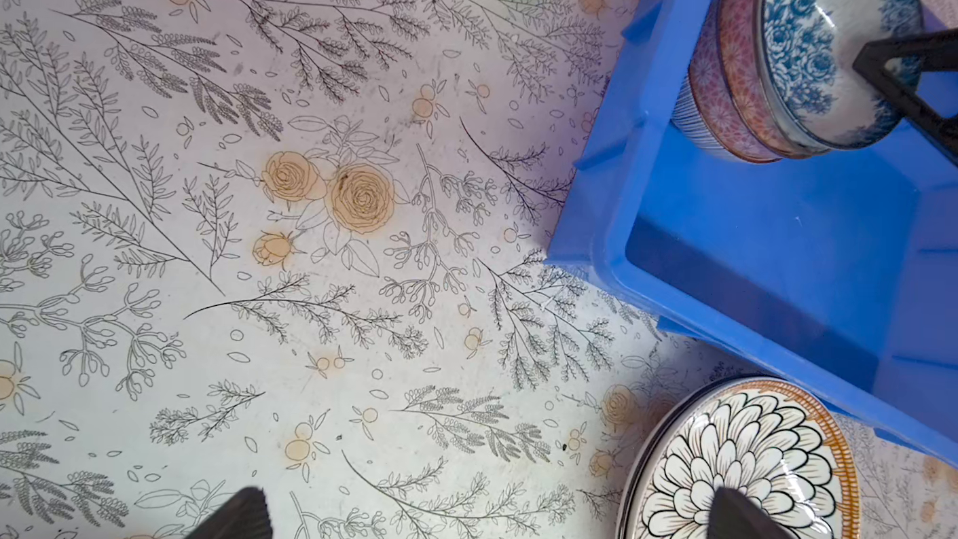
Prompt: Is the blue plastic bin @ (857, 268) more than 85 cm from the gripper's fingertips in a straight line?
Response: no

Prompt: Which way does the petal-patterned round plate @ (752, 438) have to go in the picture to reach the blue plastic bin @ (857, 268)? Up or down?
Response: up

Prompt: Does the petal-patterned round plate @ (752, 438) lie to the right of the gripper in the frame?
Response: yes

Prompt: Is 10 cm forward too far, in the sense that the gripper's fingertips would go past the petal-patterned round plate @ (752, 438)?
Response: no

